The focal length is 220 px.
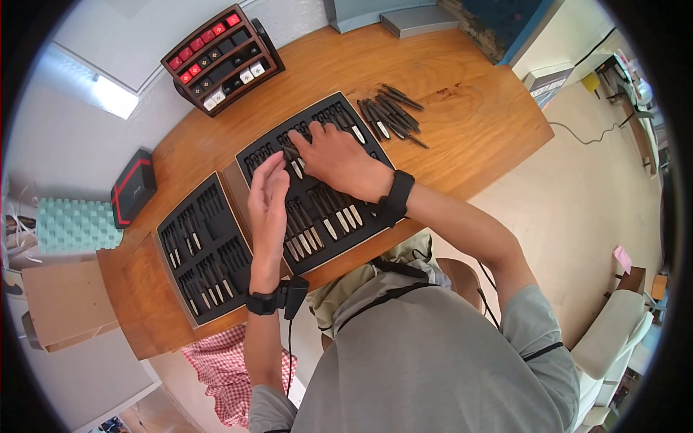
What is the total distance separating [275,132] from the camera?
0.356 metres

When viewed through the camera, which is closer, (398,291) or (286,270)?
(286,270)

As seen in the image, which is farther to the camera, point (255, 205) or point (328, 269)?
point (328, 269)

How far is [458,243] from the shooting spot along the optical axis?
245 mm

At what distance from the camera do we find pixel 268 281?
0.275 m

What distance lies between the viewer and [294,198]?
0.352 meters

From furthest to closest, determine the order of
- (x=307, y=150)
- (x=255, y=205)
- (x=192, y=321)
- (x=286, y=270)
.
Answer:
1. (x=192, y=321)
2. (x=286, y=270)
3. (x=307, y=150)
4. (x=255, y=205)

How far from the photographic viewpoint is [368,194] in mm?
257

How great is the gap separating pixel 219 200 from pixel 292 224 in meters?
0.155

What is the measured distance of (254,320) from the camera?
0.274 m

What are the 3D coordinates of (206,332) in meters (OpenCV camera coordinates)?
(-0.294, 0.247, 0.385)

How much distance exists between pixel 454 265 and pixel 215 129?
74.2 cm

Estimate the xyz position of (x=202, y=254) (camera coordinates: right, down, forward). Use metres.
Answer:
(-0.263, 0.064, 0.370)

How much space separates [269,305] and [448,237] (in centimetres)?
25.1

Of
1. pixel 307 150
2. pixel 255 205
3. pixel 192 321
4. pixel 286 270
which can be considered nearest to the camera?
pixel 255 205

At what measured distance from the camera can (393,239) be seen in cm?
35.3

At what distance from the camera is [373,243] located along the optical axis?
1.156ft

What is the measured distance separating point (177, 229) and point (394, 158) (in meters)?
0.449

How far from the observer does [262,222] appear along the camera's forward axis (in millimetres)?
260

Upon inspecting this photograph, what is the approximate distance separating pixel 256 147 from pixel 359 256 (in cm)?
25.9

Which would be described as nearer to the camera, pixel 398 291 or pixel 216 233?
pixel 216 233

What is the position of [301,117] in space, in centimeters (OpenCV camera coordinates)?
(-6.4, -18.1, 35.0)

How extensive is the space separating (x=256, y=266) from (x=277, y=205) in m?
0.086
